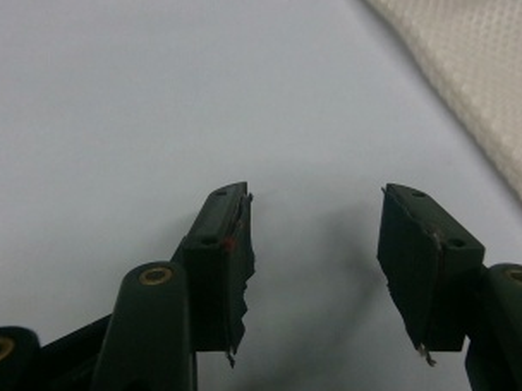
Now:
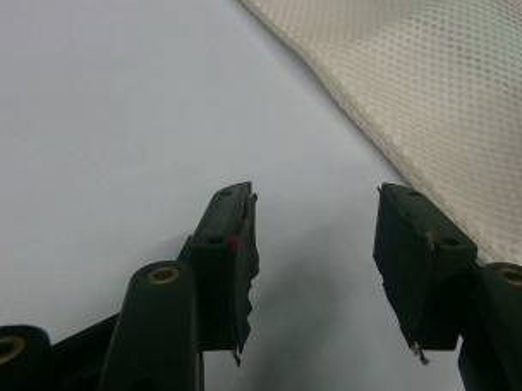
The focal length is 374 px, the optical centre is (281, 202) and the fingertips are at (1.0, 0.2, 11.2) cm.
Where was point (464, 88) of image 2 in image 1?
out of view
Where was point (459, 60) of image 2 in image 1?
out of view
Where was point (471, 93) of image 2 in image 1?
out of view
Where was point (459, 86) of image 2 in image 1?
out of view
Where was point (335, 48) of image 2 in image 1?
[434, 17]
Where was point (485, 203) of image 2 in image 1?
out of view
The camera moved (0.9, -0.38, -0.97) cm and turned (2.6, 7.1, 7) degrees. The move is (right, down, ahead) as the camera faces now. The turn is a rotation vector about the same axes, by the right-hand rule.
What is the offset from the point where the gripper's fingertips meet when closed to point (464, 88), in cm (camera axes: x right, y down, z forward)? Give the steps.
Same point in image 1: out of view, so can't triangulate
Estimated depth ~ 17.0 cm
Right of the camera = (x - centre x) * depth / focal length = (464 - 281) * 17.0 / 374 = 8.3 cm
Down from the camera = (y - centre y) * depth / focal length = (88 - 202) * 17.0 / 374 = -5.2 cm
From the fingertips = (right, down, depth) - fingertips = (8.3, -5.2, 17.0) - (1.0, 0.2, 11.2) = (7.3, -5.4, 5.8) cm
If I closed now, would that point be between the fingertips? no
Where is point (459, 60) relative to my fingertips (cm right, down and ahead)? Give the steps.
Same point in image 1: out of view, so can't triangulate
Estimated depth ~ 17.4 cm
Right of the camera = (x - centre x) * depth / focal length = (459 - 281) * 17.4 / 374 = 8.3 cm
Down from the camera = (y - centre y) * depth / focal length = (60 - 202) * 17.4 / 374 = -6.6 cm
From the fingertips = (right, down, depth) - fingertips = (8.3, -6.6, 17.4) - (1.0, 0.2, 11.2) = (7.3, -6.8, 6.2) cm
If I closed now, would that point be between the fingertips? no
